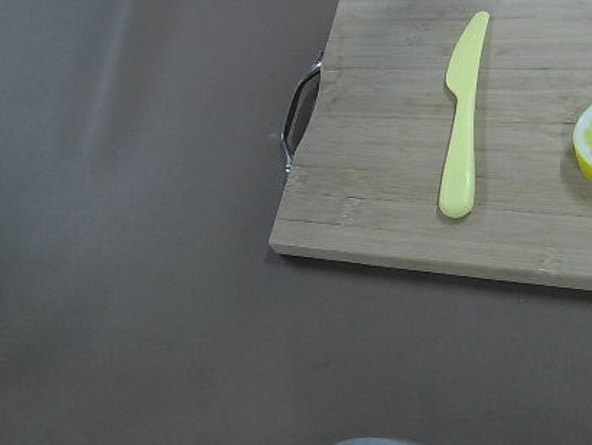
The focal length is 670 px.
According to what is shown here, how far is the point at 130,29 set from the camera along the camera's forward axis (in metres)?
0.646

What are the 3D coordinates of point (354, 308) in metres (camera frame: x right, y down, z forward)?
(0.039, 0.057, 0.442)

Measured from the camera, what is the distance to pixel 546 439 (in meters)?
0.369

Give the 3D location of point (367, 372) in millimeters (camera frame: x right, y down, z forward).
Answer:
(45, 95, 419)

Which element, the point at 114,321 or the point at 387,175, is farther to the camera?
the point at 114,321

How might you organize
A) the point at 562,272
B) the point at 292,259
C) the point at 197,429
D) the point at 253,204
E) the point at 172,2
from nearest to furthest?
the point at 562,272 → the point at 197,429 → the point at 292,259 → the point at 253,204 → the point at 172,2

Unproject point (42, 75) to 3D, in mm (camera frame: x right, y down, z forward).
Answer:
(-247, -143, 657)

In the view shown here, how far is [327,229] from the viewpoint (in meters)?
0.459

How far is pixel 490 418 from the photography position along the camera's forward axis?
1.259 feet

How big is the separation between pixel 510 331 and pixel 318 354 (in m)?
0.122

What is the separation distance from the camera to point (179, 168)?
546mm

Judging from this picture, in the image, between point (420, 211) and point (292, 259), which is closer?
point (420, 211)

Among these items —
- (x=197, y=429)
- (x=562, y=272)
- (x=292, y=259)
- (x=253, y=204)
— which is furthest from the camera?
(x=253, y=204)

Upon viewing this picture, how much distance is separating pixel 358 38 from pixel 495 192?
0.585 feet

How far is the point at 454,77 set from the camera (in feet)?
1.566

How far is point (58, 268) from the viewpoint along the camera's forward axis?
1.765 feet

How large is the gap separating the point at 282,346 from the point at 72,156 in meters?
0.276

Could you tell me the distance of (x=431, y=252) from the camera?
0.427m

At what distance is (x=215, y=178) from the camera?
530 millimetres

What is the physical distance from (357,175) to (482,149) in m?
0.087

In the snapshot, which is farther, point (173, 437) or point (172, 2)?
point (172, 2)

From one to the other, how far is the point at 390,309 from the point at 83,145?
1.060 ft

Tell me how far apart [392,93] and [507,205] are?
0.127 m
